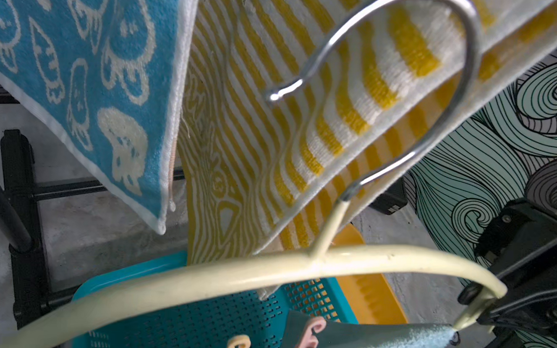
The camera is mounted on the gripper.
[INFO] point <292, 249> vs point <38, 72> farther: Point <38, 72>.
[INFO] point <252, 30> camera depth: 159 millimeters.
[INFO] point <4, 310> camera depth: 306 millimeters.
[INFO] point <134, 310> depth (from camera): 85 millimeters.
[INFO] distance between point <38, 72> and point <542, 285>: 370 millimeters.
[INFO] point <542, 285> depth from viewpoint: 204 millimeters.
